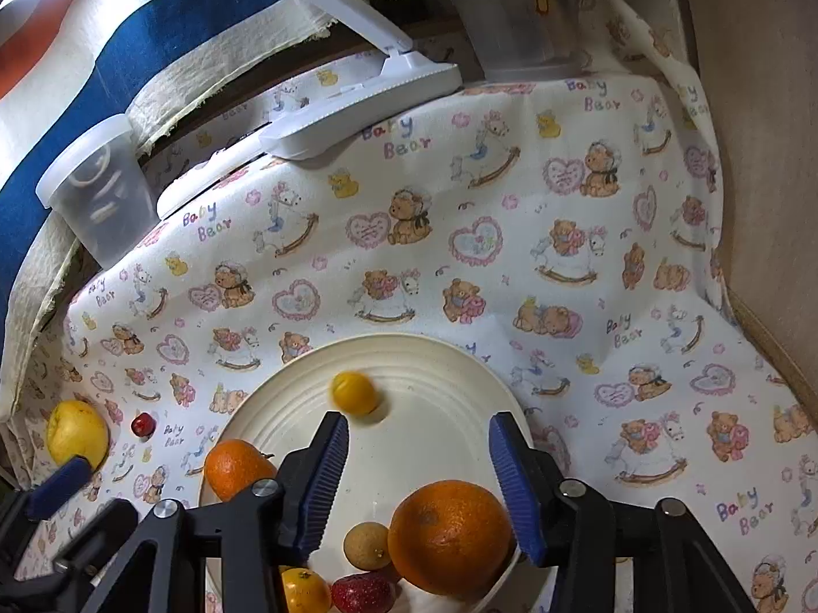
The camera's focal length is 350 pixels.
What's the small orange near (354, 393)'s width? 3 cm
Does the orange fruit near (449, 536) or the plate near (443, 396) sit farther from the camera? the plate
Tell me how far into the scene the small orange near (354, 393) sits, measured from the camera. 20 cm
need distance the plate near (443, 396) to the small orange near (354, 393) 5 cm
